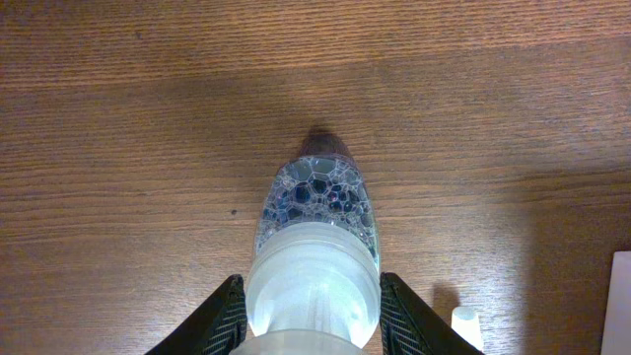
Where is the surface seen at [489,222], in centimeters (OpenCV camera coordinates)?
(11.6, 3.0, 21.4)

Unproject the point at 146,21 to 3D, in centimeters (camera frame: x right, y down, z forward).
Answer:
(-10.8, -9.9, 20.0)

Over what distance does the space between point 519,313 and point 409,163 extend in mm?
136

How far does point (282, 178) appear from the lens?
4.82 inches

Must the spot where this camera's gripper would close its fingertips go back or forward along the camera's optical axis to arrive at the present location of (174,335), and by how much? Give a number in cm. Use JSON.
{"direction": "back", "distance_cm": 3.5}

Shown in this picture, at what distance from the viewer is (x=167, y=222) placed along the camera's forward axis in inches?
8.88

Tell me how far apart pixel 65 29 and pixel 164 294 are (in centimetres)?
19.1

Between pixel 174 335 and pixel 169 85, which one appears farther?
pixel 169 85

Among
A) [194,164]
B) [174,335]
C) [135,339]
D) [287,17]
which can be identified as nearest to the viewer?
[174,335]

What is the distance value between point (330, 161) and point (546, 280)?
0.197 meters

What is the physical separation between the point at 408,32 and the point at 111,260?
25.8 centimetres

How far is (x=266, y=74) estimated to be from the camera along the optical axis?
0.203 meters

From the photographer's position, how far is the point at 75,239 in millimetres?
231

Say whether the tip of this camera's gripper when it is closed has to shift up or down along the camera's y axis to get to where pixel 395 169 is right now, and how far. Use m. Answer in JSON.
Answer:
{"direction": "up", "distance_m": 0.040}

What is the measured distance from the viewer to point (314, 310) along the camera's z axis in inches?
3.32

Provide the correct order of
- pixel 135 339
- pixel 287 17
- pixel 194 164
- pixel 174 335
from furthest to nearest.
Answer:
pixel 135 339 → pixel 194 164 → pixel 287 17 → pixel 174 335

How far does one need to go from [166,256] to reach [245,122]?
0.114 metres

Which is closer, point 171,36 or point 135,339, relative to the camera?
point 171,36

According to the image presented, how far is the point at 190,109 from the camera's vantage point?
21.0 cm

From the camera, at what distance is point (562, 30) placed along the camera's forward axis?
0.190 metres

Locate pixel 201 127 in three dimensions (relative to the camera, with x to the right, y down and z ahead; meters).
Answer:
(-0.076, -0.033, 0.212)

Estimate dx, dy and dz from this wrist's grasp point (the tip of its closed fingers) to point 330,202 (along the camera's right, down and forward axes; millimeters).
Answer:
(6, -25, 22)

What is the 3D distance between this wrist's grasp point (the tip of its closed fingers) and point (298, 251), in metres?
0.012

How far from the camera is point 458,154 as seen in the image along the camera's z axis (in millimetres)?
207

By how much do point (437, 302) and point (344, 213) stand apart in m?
0.153

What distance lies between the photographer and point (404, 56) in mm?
197

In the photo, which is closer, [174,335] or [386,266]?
[174,335]
